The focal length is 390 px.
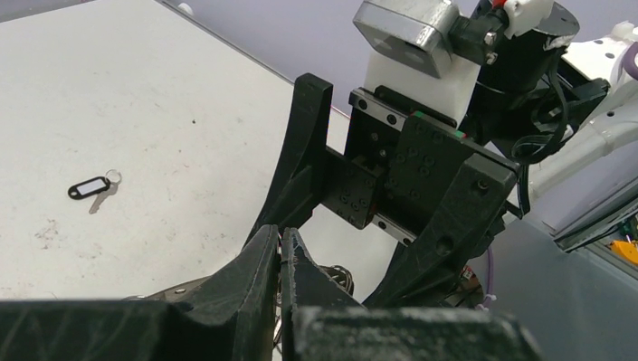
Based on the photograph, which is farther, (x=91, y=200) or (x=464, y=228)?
(x=91, y=200)

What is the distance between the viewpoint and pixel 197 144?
0.57 m

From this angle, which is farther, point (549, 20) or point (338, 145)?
point (338, 145)

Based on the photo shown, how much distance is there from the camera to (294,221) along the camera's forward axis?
0.26 metres

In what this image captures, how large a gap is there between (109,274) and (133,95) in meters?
0.31

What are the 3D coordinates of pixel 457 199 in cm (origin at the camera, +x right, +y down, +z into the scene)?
(6.6, 0.9, 19.1)

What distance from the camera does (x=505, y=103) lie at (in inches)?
9.68

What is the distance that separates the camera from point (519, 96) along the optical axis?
0.24 meters

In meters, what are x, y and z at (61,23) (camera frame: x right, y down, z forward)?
(-0.438, -0.267, 0.639)

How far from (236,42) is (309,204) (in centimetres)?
70.8

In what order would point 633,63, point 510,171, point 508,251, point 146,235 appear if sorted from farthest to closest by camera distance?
point 508,251 > point 146,235 > point 633,63 > point 510,171

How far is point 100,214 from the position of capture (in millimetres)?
435

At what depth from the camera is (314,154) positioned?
240 millimetres

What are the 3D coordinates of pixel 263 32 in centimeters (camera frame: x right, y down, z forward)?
(-11.9, -31.5, 83.1)

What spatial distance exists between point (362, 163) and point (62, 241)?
1.128 ft

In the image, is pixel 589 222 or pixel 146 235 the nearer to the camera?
pixel 146 235

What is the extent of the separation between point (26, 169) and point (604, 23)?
80.4cm

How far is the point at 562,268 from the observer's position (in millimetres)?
729

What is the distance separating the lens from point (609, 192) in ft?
2.34

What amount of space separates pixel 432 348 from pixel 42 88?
25.70 inches

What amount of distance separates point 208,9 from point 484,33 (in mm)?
812

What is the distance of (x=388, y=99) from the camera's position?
0.22m

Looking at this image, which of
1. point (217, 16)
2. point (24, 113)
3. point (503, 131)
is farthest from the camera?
point (217, 16)
